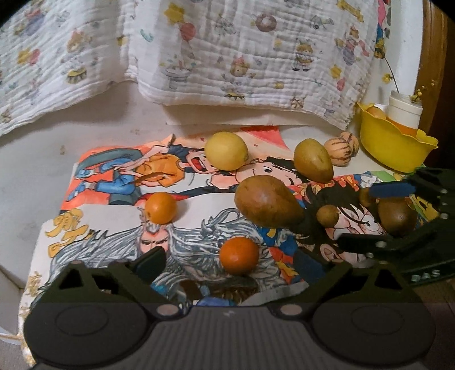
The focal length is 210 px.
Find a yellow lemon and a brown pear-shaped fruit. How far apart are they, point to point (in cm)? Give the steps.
Yellow lemon: pixel (226, 150), depth ~ 27.9 cm
Brown pear-shaped fruit: pixel (263, 198), depth ~ 20.1 cm
Gap in the image plane ~ 7.3 cm
Depth gap = 27.9 - 20.1 = 7.8 cm
Straight-line distance = sqrt(gap in the image plane**2 + depth gap**2) = sqrt(7.3**2 + 7.8**2) = 10.7 cm
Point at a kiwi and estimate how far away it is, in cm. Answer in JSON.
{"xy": [327, 215], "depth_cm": 22.0}
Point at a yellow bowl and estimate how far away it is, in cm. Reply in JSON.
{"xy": [403, 153], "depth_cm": 30.7}
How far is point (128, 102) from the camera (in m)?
0.29
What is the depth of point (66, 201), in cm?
22.3
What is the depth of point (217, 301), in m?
0.15
